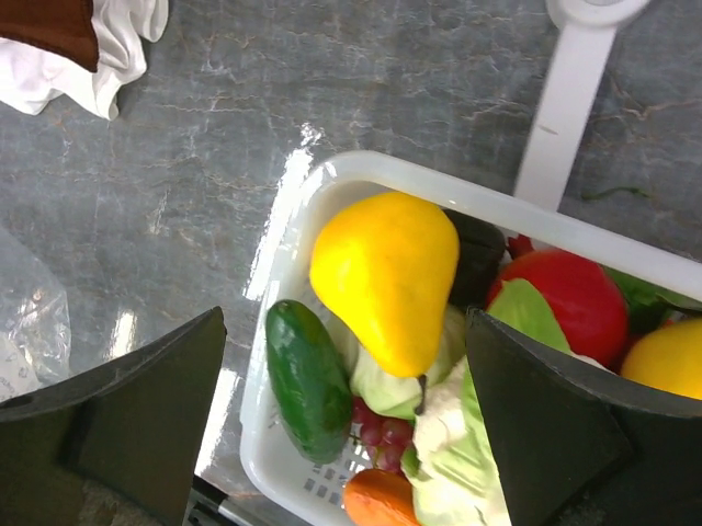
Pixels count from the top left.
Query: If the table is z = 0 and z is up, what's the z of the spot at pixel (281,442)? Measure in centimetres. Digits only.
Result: 8
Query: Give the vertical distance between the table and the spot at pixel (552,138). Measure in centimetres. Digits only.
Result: 2
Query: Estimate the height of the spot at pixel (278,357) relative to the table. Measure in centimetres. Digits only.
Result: 15
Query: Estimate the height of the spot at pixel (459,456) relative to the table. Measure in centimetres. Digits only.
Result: 16
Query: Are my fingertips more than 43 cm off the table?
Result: No
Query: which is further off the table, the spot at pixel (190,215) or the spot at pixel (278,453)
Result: spot at pixel (278,453)
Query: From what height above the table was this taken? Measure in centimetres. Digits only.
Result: 33
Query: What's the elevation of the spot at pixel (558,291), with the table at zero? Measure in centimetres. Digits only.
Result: 9
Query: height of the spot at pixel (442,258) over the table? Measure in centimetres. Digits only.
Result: 13
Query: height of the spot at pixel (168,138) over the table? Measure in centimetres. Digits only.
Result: 0
